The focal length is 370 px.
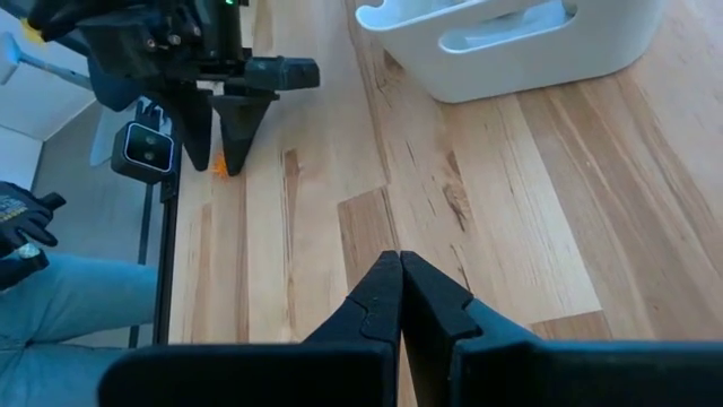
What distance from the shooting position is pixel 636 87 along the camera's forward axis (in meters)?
0.18

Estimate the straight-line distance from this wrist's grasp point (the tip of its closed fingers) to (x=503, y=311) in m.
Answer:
0.10

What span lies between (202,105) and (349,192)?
0.562 ft

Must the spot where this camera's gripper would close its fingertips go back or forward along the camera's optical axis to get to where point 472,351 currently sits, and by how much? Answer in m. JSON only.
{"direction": "back", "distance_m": 0.055}

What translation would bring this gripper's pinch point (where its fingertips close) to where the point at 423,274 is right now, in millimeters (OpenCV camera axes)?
(2, -2, -22)

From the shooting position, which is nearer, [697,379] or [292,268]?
[697,379]

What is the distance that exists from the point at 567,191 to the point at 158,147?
36.1 cm

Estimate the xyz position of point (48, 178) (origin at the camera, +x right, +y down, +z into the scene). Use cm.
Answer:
(-251.4, -20.7, 285.3)

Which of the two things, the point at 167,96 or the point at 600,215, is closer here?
the point at 600,215

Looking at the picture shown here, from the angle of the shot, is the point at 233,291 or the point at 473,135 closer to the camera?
the point at 473,135

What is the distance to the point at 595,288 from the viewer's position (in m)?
0.17

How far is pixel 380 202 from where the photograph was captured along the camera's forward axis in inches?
9.55

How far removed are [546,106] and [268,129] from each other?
8.77 inches

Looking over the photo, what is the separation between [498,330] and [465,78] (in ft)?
0.56

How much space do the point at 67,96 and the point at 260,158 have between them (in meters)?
3.32

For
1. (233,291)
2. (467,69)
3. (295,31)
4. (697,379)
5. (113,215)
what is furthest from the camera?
(113,215)

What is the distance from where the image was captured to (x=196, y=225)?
0.34 m

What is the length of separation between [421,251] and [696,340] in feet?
0.41

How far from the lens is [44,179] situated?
288.6 centimetres

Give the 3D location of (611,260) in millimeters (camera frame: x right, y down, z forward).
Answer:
(112, 26, 169)

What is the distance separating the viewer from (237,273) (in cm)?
29.1

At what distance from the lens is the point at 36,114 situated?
2.78m

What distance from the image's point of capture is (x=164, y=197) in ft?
1.22

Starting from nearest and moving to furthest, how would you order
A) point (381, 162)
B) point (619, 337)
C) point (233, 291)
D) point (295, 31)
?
point (619, 337) → point (381, 162) → point (233, 291) → point (295, 31)

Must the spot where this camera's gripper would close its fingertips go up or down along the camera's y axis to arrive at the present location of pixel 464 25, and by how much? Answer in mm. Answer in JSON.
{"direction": "up", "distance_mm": 97}

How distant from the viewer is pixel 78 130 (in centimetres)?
282.5

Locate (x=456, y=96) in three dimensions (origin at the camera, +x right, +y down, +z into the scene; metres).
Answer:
(0.053, -0.065, 0.223)
